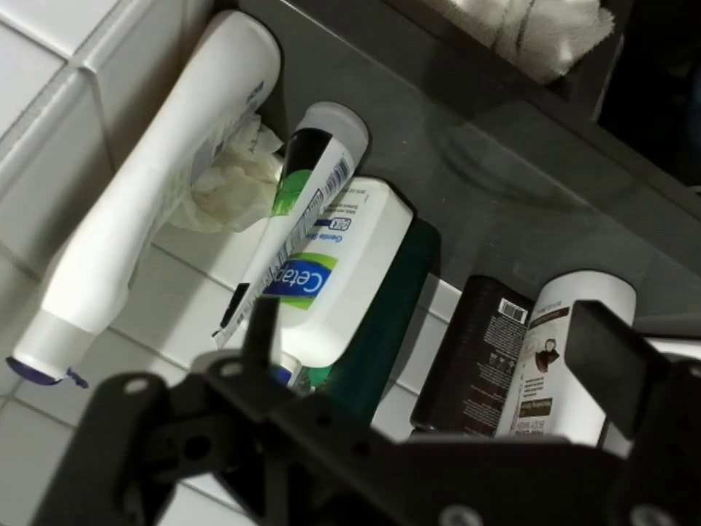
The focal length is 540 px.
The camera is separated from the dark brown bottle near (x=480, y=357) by 0.438 m.
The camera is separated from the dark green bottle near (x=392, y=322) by 0.390 m.
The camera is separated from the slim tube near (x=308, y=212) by 0.312 m.
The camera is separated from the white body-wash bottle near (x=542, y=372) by 0.378 m.
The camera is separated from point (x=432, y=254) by 0.426 m.
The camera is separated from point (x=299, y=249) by 0.391 m.
